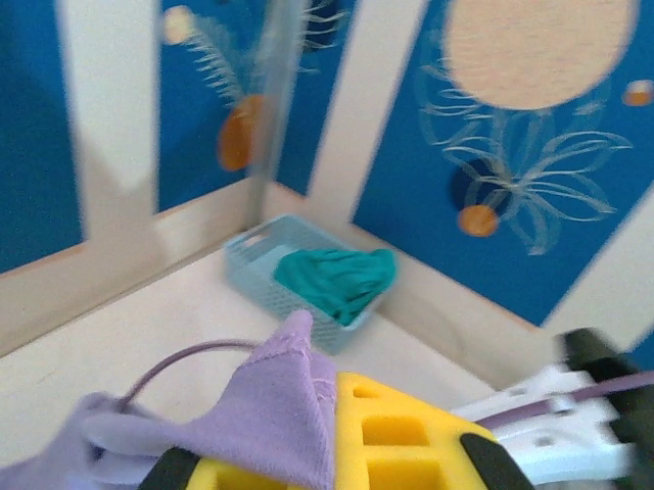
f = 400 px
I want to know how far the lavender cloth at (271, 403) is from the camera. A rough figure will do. 75mm.
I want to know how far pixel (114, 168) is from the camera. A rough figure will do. 590mm.
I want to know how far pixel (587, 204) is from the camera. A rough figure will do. 610mm.
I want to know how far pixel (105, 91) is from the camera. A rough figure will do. 521mm.
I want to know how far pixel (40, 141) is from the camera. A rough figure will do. 482mm.
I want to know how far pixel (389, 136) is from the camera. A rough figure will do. 735mm.
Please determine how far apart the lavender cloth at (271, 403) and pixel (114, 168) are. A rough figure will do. 614mm.
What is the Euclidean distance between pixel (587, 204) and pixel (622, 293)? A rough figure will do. 157mm.
